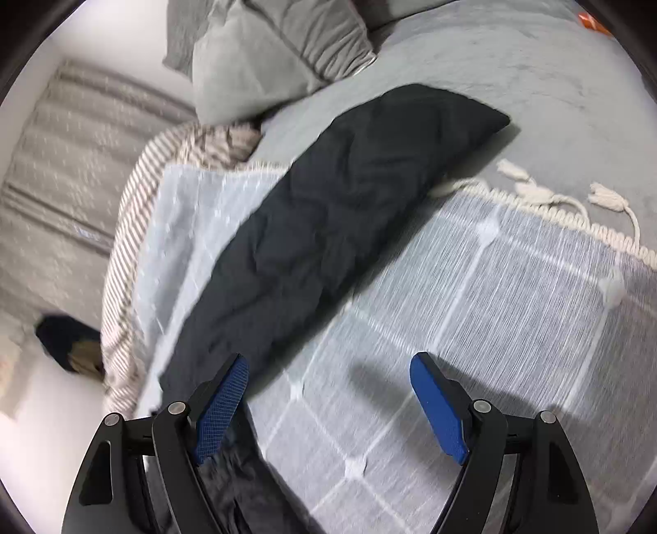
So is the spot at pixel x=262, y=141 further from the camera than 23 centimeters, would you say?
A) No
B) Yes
B) Yes
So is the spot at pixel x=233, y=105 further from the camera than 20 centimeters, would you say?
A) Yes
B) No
A) Yes
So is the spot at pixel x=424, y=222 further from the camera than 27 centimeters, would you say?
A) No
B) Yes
A) No
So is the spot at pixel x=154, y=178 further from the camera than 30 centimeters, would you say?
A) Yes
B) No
A) Yes
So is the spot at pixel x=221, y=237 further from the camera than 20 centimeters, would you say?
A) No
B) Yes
B) Yes
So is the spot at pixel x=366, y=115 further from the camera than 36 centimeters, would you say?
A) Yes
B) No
B) No
